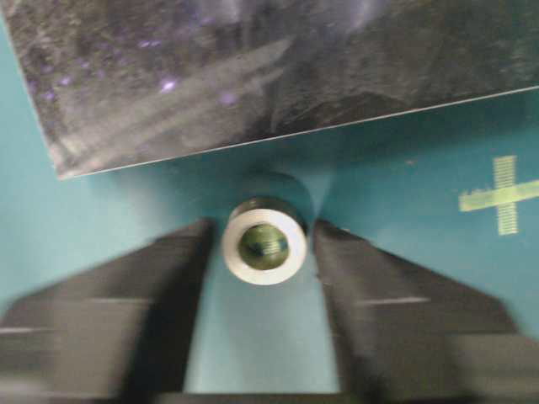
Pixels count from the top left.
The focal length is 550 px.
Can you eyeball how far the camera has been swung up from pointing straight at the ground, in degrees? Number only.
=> 21
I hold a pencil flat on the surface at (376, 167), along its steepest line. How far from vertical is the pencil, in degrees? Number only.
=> 90
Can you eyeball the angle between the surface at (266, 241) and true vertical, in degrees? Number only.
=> 88
